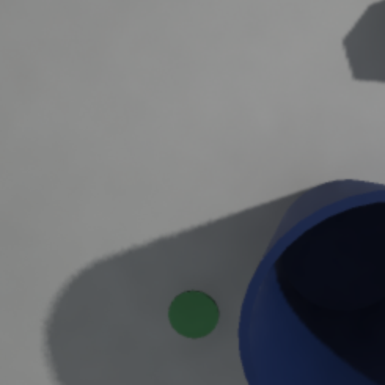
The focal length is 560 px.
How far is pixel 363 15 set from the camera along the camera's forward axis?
20.4 centimetres

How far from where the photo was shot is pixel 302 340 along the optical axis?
196 mm

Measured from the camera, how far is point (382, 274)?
0.717 feet

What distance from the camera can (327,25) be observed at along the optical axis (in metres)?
0.206

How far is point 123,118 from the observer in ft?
0.727

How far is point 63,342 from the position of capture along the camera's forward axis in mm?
245

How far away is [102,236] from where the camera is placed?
233 millimetres

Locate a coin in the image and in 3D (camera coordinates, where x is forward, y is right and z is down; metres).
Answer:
(194, 313), at (0.233, 0.001, 0.051)
